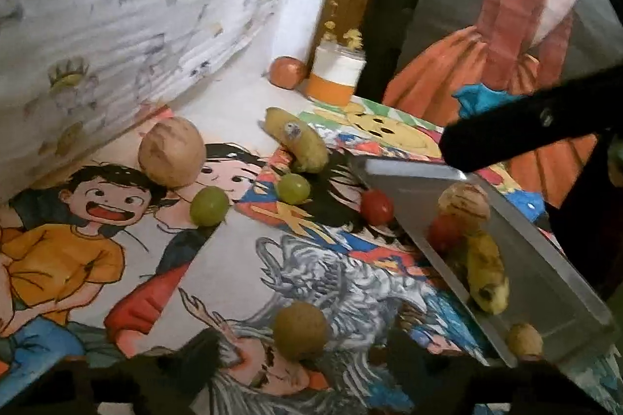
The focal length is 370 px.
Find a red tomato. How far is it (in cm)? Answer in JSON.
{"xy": [376, 207], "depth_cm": 28.9}
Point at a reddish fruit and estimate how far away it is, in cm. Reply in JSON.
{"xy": [287, 72], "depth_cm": 58.1}
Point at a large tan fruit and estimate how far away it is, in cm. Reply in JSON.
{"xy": [171, 150], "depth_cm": 23.5}
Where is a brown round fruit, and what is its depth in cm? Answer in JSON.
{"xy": [300, 330], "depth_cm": 16.3}
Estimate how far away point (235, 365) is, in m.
0.158
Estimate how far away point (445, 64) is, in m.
0.756
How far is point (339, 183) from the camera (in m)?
0.345
